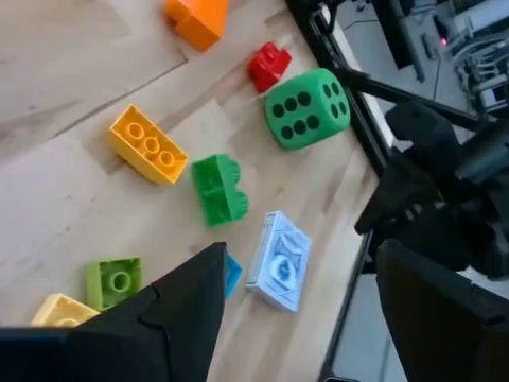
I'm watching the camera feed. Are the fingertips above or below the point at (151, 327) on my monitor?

Above.

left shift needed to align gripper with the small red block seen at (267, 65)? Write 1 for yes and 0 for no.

1

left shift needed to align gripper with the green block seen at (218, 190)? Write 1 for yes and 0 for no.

1

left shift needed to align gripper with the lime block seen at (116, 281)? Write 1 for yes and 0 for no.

1

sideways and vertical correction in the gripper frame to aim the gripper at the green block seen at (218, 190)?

0.057m left; 0.048m down.

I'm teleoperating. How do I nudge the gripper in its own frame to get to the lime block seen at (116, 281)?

0.115m left; 0.079m down; 0.101m forward.

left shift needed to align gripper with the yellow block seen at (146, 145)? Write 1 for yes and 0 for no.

1

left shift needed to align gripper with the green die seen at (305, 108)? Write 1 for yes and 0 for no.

0

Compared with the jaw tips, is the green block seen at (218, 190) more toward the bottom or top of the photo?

Top.

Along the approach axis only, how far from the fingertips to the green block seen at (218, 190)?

0.197m forward.

